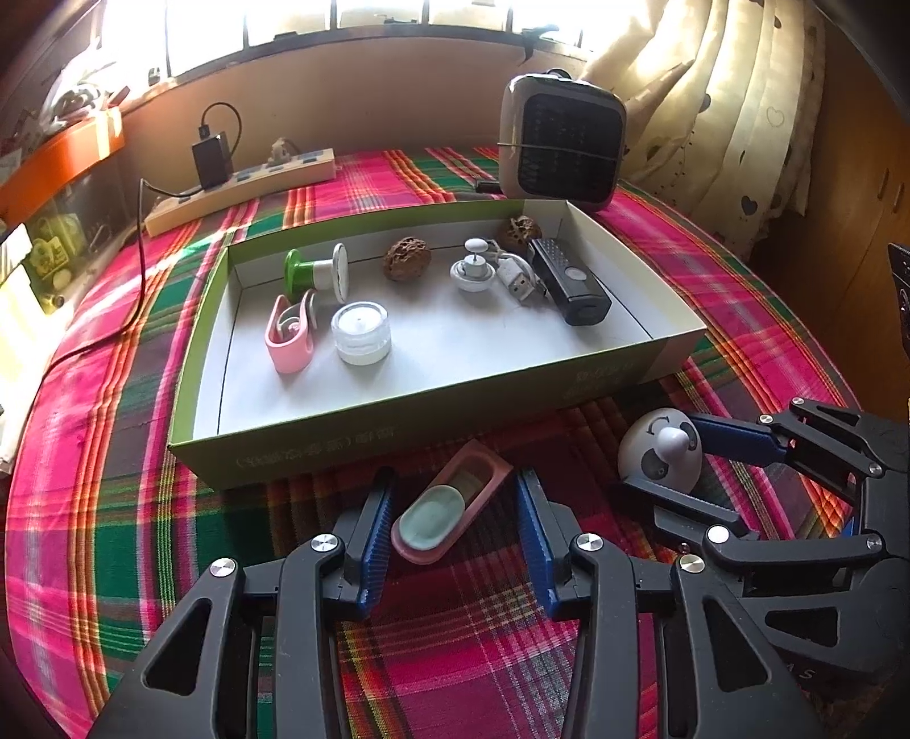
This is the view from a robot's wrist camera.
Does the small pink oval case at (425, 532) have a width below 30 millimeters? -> yep
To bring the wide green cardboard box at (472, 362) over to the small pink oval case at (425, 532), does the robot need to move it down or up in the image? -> down
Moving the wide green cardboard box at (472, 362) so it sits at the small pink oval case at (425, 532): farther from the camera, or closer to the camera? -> closer
